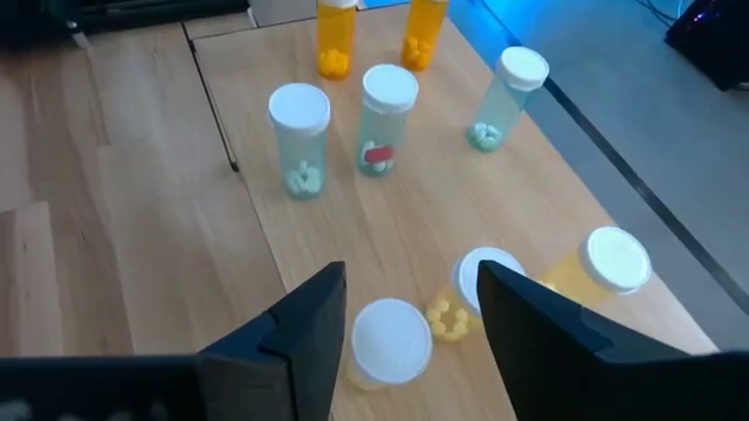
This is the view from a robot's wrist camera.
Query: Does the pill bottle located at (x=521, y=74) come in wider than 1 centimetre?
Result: yes
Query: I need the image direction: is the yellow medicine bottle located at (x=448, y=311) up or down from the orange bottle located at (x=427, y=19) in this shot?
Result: down
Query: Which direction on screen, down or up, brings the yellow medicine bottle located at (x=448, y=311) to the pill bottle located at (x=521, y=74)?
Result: up
